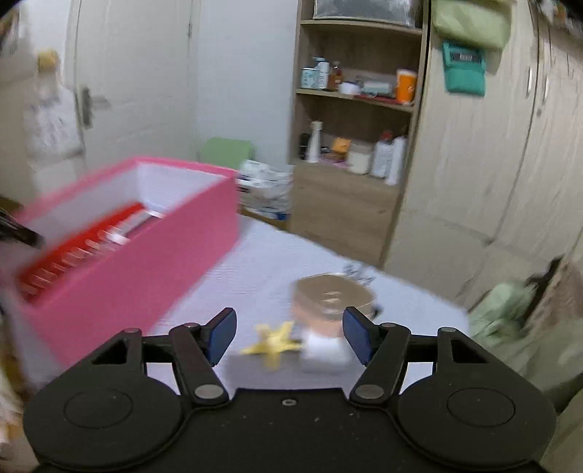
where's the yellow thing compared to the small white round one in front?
the yellow thing is just to the left of the small white round one.
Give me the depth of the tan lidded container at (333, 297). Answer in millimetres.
251 millimeters
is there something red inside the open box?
yes, there is
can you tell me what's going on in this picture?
two black gripper fingers point toward a pale tabletop with a few small objects and an open pink box, with shelves in the background.
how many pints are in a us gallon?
8 pints
